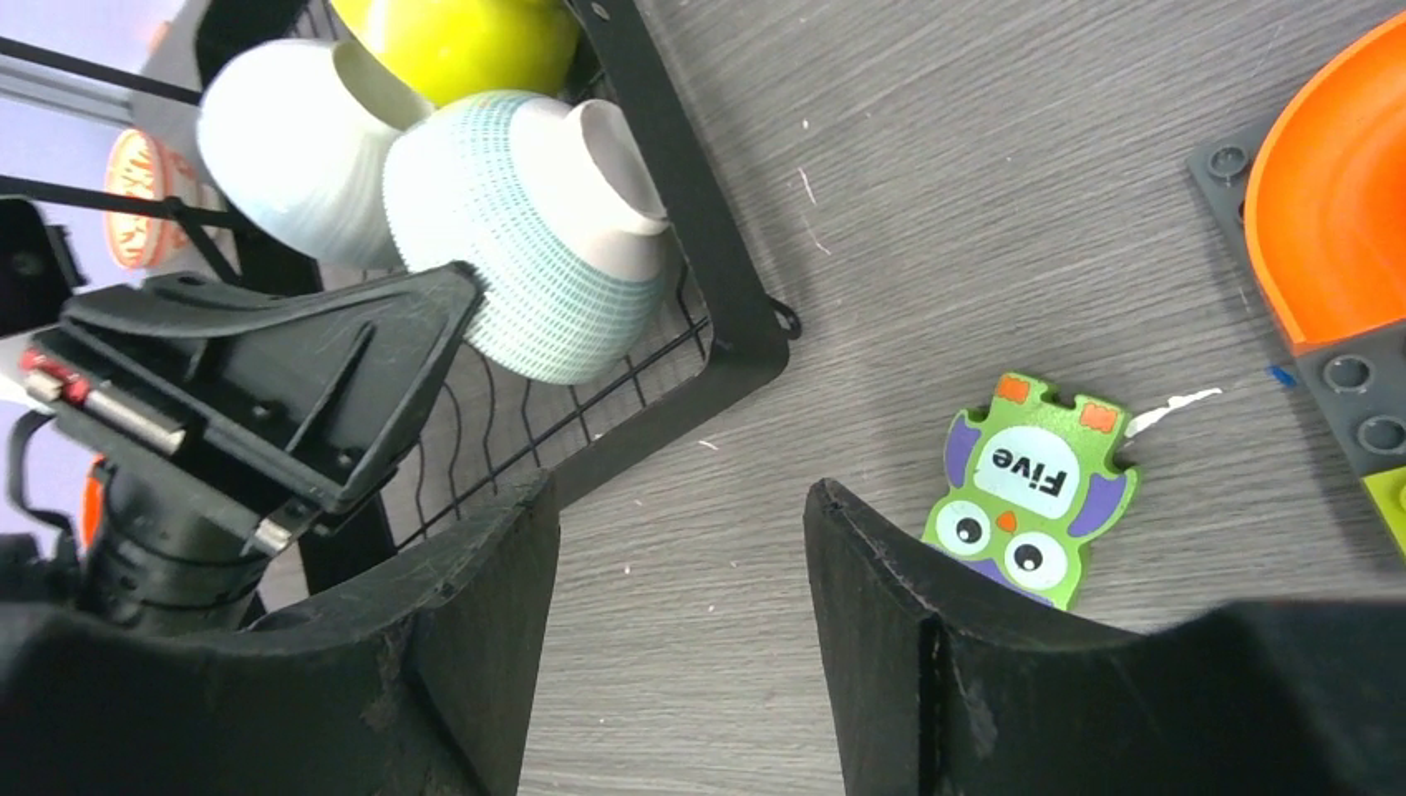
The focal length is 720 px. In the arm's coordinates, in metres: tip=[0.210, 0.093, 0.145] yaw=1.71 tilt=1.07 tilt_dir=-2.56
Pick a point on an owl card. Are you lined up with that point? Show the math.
Owl card: pixel (1042, 490)
Going straight down, the gripper lands at: (916, 468)
Error right in the picture ≈ 0.046 m
Error up in the picture ≈ -0.005 m
Picture right, in the arm's axes = (cos(yaw), sin(yaw)) = (cos(1.71), sin(1.71)) = (-0.139, 0.990)
Picture up, in the arm's axes = (-sin(yaw), cos(yaw)) = (-0.990, -0.139)
Move = error right × picture right + error up × picture up = 0.046 × (-0.139, 0.990) + (-0.005) × (-0.990, -0.139) = (-0.001, 0.046) m
New position = tip + move = (0.210, 0.093) + (-0.001, 0.046) = (0.209, 0.139) m
Distance to move = √((-0.001)² + 0.046²) = 0.046 m
Lined up (within 0.02 m)? 0.046 ≥ 0.02, so no
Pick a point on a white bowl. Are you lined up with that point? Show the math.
White bowl: pixel (519, 186)
Going straight down, the gripper lands at: (916, 468)
Error right in the picture ≈ -0.085 m
Error up in the picture ≈ 0.090 m
Picture right, in the arm's axes = (cos(yaw), sin(yaw)) = (cos(1.71), sin(1.71)) = (-0.139, 0.990)
Picture up, in the arm's axes = (-sin(yaw), cos(yaw)) = (-0.990, -0.139)
Move = error right × picture right + error up × picture up = -0.085 × (-0.139, 0.990) + 0.090 × (-0.990, -0.139) = (-0.077, -0.097) m
New position = tip + move = (0.210, 0.093) + (-0.077, -0.097) = (0.133, -0.004) m
Distance to move = √((-0.077)² + (-0.097)²) = 0.124 m
Lined up (within 0.02 m)? 0.124 ≥ 0.02, so no
